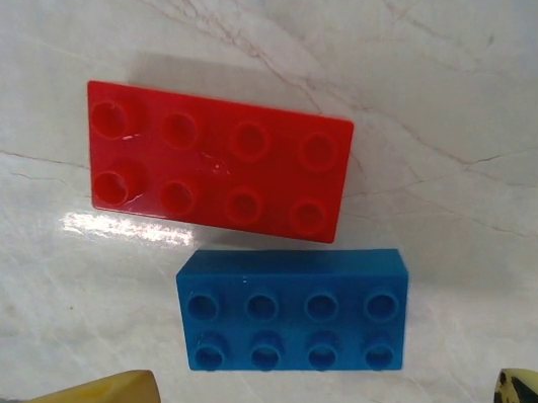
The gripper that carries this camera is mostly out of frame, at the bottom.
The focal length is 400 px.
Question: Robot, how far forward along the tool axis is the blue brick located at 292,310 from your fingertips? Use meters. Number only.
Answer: 0.023

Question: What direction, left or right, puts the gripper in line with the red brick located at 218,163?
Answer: left

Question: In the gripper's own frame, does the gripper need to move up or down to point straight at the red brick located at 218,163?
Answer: up

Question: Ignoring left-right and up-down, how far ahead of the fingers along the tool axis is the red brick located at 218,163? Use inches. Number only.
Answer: 1.1

